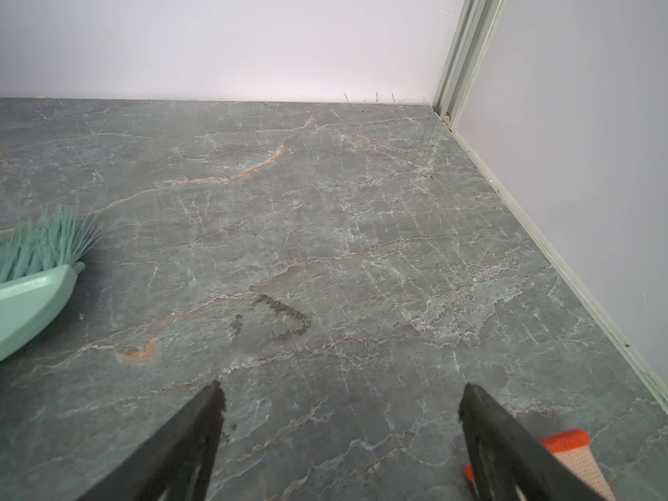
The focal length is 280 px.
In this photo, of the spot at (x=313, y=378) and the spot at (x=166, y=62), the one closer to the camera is the spot at (x=313, y=378).
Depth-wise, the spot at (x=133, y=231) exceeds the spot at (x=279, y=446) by 76mm.
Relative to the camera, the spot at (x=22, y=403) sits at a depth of 150mm.
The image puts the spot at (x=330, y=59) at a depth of 379mm.
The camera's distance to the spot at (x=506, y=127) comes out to 350mm.
